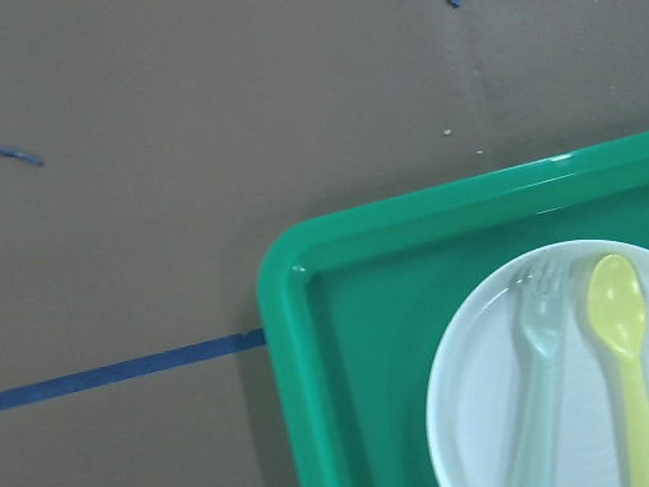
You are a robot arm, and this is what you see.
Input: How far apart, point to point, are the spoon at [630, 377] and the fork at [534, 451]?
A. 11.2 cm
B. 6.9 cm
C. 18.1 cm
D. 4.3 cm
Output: B
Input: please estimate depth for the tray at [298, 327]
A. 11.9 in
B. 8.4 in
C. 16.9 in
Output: A
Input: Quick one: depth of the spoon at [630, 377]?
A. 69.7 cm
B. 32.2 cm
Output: B
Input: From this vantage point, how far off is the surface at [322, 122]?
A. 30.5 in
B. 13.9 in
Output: B
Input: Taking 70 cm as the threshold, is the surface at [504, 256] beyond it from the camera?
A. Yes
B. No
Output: B
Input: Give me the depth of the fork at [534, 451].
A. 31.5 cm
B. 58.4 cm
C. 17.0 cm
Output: A
